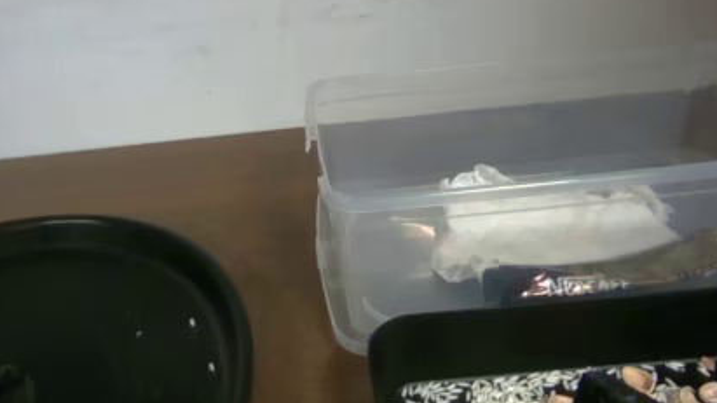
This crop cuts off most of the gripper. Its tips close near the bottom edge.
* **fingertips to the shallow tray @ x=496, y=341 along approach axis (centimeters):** 16.3
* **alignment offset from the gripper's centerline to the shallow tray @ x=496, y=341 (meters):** right by 0.101, down by 0.122
